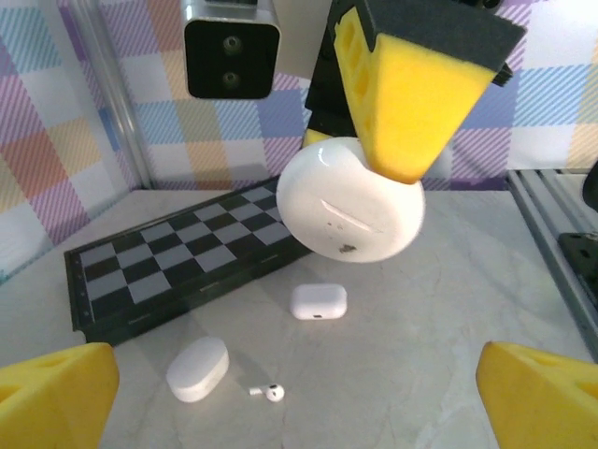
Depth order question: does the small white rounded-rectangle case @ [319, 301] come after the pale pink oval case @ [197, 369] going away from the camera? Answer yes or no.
Yes
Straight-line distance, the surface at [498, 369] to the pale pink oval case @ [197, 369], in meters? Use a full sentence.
The actual distance between the surface at [498, 369] and the pale pink oval case @ [197, 369] is close to 0.281 meters.
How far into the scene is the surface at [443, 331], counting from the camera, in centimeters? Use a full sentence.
The z-distance from the camera to the surface at [443, 331] is 34.8 centimeters.
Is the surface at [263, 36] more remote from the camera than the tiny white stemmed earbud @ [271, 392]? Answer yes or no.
No
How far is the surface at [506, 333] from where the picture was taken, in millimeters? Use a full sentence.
Seen from the camera, the surface at [506, 333] lies at a depth of 336 millimeters.
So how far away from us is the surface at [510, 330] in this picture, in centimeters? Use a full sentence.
The surface at [510, 330] lies at roughly 33.8 centimeters from the camera.
